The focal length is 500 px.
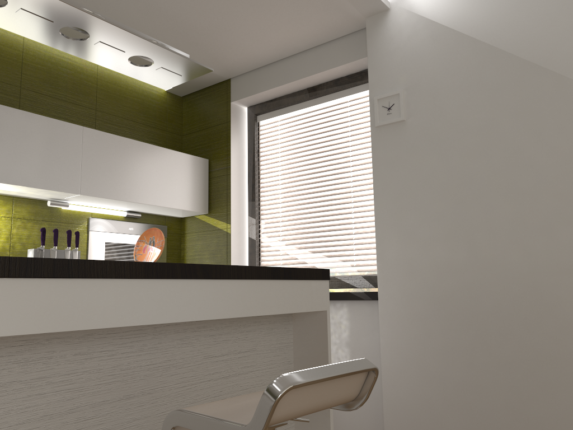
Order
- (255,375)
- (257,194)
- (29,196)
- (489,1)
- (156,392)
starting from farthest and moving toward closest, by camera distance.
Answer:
1. (257,194)
2. (29,196)
3. (489,1)
4. (255,375)
5. (156,392)

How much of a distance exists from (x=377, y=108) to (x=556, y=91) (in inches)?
36.4

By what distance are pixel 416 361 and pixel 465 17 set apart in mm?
1843

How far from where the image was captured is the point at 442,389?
251 centimetres

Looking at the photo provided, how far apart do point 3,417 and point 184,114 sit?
3121mm

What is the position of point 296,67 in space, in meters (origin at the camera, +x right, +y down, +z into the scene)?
(0.07, -1.03, 3.47)

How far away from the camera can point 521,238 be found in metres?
2.36

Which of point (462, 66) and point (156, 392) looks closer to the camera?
point (156, 392)

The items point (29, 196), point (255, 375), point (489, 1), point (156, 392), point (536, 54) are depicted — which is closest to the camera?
point (156, 392)

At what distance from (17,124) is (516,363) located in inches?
113

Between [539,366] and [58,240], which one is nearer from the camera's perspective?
[539,366]

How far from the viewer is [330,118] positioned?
13.0 m

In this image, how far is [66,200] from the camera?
320 centimetres

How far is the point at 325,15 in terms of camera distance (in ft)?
9.80

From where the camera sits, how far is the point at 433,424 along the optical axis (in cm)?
252

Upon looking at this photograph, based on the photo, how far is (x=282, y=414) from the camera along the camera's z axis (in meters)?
1.13

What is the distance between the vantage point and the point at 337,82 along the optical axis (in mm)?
3437

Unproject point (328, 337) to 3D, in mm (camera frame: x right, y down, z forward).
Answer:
(199, 578, 2333)

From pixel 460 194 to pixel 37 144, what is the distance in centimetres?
236

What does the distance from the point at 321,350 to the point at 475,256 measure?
90cm

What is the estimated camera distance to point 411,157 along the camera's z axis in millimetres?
2748

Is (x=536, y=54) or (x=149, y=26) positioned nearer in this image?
(x=536, y=54)

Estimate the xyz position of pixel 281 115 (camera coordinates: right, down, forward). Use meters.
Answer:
(-0.04, -0.75, 3.74)
